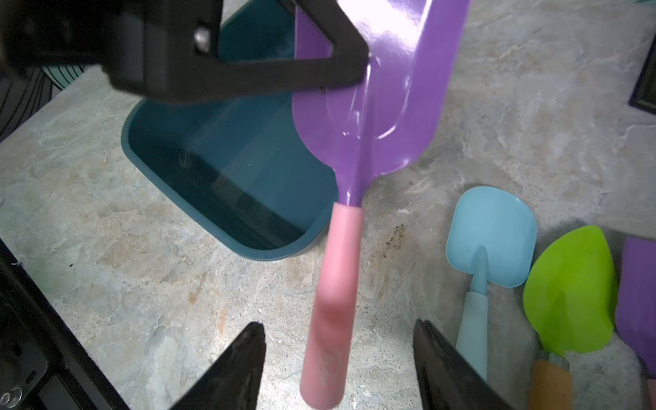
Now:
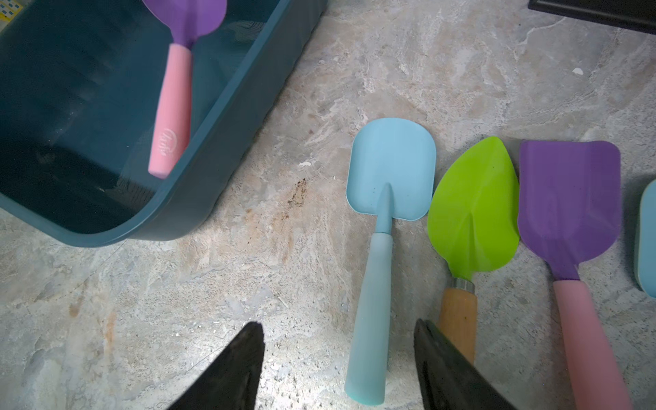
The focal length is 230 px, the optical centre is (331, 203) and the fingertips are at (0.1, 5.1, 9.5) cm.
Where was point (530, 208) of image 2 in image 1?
[629, 303]
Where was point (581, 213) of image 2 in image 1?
out of view
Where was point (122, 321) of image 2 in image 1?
[232, 317]
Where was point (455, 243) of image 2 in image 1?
[547, 317]
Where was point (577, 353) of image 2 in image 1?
out of view
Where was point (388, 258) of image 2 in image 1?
[485, 318]
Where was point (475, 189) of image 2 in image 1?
[571, 271]
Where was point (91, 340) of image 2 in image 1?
[205, 328]
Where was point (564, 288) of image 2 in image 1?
out of view
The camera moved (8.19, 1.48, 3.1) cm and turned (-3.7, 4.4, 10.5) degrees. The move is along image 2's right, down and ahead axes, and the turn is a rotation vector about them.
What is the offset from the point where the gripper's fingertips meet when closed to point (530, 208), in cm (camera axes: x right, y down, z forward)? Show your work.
Same point in image 1: (629, 303)
Lens distortion: small
Without the rotation = (629, 303) rotated by (3.7, -4.4, -10.5) degrees = (592, 230)
Disparity in x = 592 - 530 = 62 px
Pixels from centre = 592 - 331 = 261 px
Depth = (focal length · move right - pixels from centre · move ahead) / disparity = (230 · 8.19 - 261 · 3.1) / 62 = (1883.7 - 809.1) / 62 = 1074.6 / 62 = 17.3 cm
Right of the camera = (x - centre x) · depth / focal length = (530 - 331) · 17.3 / 230 = 15.0 cm
Down from the camera = (y - centre y) · depth / focal length = (208 - 203) · 17.3 / 230 = 0.4 cm
From the fingertips = (right, down, depth) - fingertips = (15.0, 0.4, 17.3) - (0.1, 5.1, 9.5) = (14.9, -4.7, 7.8) cm
Between the fingers? no
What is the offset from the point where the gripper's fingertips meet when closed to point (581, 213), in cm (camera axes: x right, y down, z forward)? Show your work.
Same point in image 1: out of view, so can't triangulate
Estimated depth ≈ 17.2 cm
Right of the camera = (x - centre x) · depth / focal length = (581 - 331) · 17.2 / 230 = 18.7 cm
Down from the camera = (y - centre y) · depth / focal length = (213 - 203) · 17.2 / 230 = 0.7 cm
From the fingertips = (right, down, depth) - fingertips = (18.7, 0.7, 17.2) - (0.1, 5.1, 9.5) = (18.6, -4.4, 7.7) cm
Between the fingers? no
